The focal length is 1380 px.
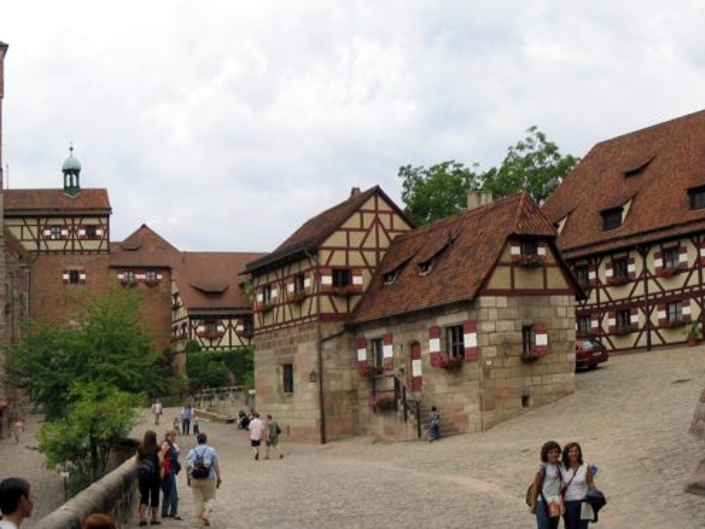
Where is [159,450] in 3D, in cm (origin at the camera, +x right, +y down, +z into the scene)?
(-270, 260, 1925)

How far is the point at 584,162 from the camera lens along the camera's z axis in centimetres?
5019

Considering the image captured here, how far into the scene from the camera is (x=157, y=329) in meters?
77.6

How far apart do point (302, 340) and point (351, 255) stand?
118 inches

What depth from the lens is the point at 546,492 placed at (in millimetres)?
13625

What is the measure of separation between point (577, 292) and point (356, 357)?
817cm

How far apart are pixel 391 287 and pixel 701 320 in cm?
946

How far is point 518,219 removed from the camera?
34205 mm

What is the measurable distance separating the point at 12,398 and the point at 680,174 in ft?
94.7

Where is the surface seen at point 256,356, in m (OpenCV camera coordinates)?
(-3.22, 3.08, 46.17)

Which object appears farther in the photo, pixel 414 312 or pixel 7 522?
pixel 414 312

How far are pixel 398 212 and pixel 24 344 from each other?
1331cm

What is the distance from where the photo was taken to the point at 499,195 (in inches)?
2307

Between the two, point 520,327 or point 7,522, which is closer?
point 7,522

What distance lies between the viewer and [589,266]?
150ft

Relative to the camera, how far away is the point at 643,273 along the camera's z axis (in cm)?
4326

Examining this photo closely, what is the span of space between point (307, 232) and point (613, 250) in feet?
32.3

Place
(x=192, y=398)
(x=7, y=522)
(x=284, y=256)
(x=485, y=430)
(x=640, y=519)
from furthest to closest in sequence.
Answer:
(x=192, y=398), (x=284, y=256), (x=485, y=430), (x=640, y=519), (x=7, y=522)

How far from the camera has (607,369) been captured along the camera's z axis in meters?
38.0

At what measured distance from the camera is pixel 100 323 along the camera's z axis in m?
44.6

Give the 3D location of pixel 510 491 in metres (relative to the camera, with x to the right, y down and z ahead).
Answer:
(2.51, 3.59, 21.84)

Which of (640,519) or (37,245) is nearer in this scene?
(640,519)

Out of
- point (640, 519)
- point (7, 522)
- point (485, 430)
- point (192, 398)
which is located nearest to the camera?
point (7, 522)
